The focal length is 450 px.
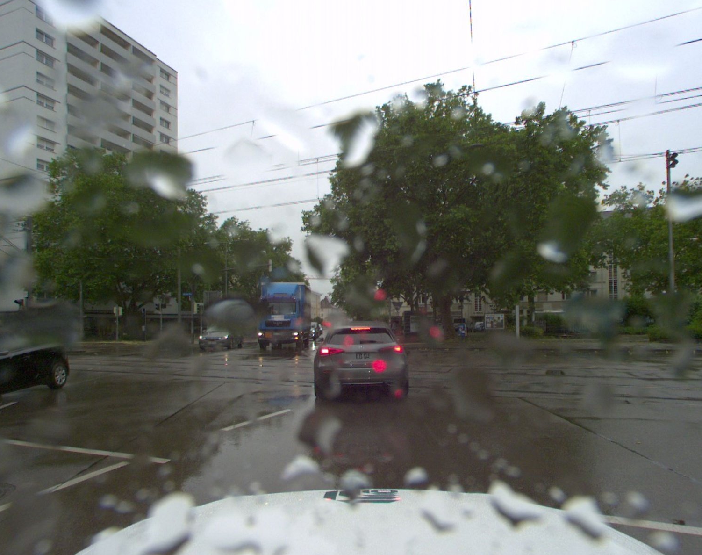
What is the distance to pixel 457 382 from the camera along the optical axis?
10.2 m

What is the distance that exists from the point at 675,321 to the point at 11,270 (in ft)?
210

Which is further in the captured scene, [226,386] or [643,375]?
[643,375]

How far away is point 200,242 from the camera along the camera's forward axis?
57.6 meters

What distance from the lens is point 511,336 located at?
34.7 meters

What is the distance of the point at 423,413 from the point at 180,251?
45.9 meters

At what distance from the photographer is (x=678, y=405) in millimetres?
7020

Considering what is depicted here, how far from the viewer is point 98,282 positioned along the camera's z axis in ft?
151

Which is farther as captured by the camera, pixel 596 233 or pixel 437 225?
pixel 596 233

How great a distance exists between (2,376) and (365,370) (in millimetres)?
6968

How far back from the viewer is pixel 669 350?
868 inches

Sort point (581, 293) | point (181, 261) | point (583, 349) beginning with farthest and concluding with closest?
point (581, 293) → point (181, 261) → point (583, 349)

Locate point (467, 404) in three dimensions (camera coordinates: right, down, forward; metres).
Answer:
(1.95, 2.11, 7.45)

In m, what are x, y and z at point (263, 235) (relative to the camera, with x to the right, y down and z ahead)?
(-14.66, -6.76, 76.96)

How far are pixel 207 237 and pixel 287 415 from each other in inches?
1929

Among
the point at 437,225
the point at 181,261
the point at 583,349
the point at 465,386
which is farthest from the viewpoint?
the point at 181,261

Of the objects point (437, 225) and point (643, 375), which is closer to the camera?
point (643, 375)

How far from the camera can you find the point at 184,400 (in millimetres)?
8476

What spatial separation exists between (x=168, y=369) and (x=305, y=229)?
2151 cm

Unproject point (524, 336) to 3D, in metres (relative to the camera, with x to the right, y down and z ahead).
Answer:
(13.34, 4.49, 34.48)

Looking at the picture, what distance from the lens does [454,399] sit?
7912 mm

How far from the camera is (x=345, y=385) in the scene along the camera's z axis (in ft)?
25.5

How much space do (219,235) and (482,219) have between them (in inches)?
1359
